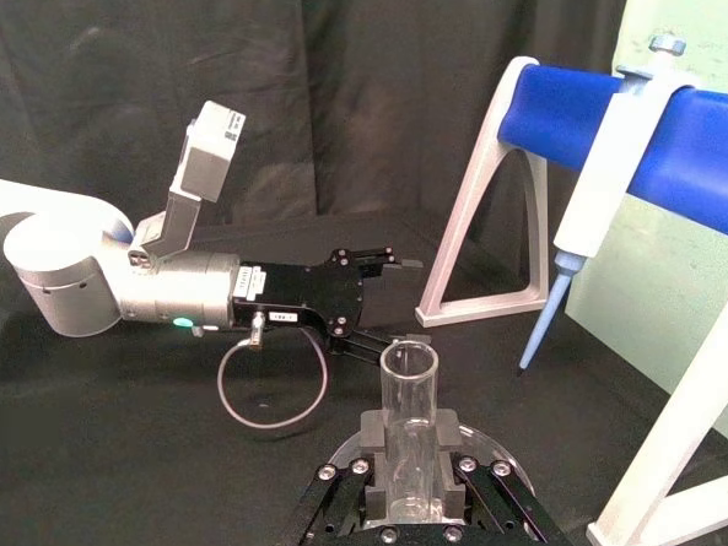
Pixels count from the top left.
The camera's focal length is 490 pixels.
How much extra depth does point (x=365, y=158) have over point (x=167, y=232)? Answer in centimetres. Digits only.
49.4
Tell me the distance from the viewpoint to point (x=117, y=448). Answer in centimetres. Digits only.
37.6
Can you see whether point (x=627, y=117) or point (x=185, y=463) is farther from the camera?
point (x=185, y=463)
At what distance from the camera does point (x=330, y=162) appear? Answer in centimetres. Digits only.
79.1
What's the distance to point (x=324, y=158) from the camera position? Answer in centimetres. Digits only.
78.6
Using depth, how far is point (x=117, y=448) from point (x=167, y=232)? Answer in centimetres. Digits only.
18.7
